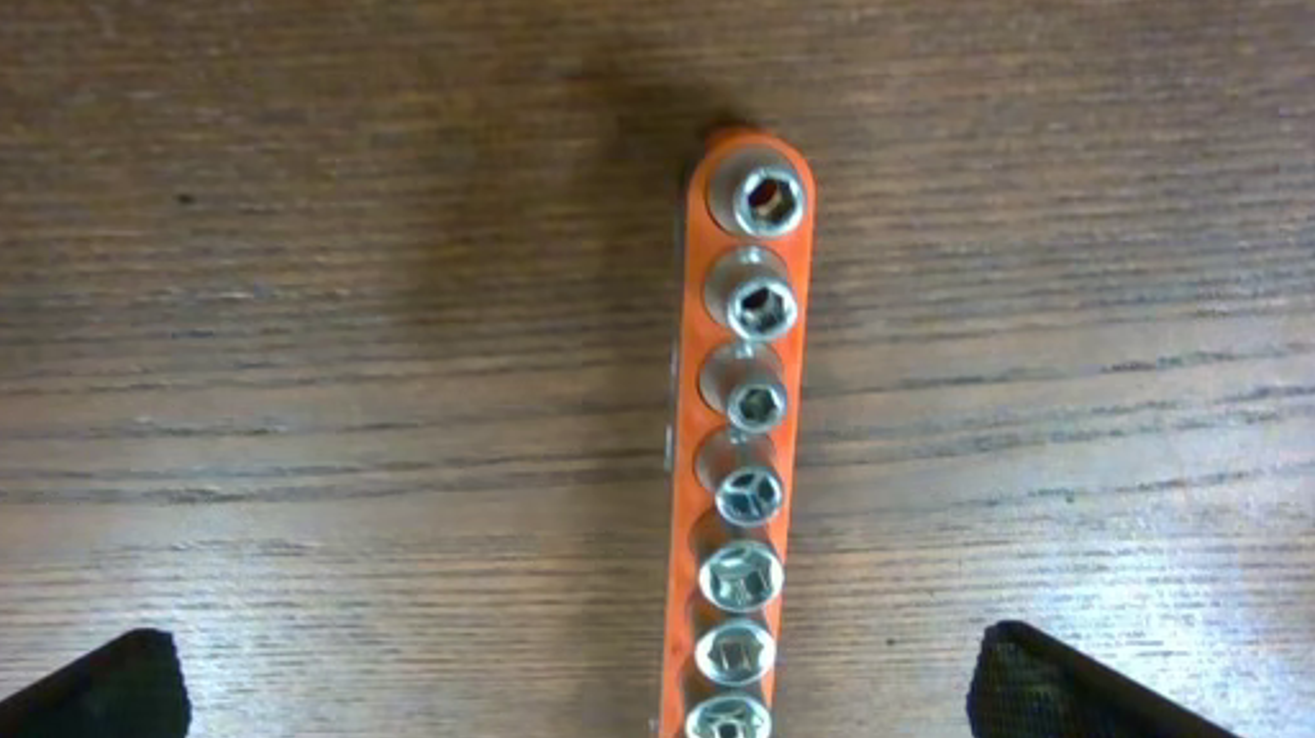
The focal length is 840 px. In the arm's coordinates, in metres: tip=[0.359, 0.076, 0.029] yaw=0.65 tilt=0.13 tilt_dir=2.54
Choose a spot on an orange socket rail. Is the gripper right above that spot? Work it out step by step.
Orange socket rail: pixel (749, 196)
Spot straight below the gripper: (589, 504)
Error right in the picture: about 0.020 m
Error up in the picture: about 0.050 m
Picture right, in the arm's axes = (cos(yaw), sin(yaw)) = (cos(0.65), sin(0.65)) = (0.796, 0.605)
Picture up, in the arm's axes = (-sin(yaw), cos(yaw)) = (-0.605, 0.796)
Move = error right * picture right + error up * picture up = 0.020 * (0.796, 0.605) + 0.050 * (-0.605, 0.796) = (-0.014, 0.052) m
Target = tip + move = (0.359, 0.076) + (-0.014, 0.052) = (0.345, 0.128) m
Length of the move = sqrt((-0.014)^2 + 0.052^2) = 0.054 m
Lined up (within 0.02 m)? 0.054 >= 0.02, so no
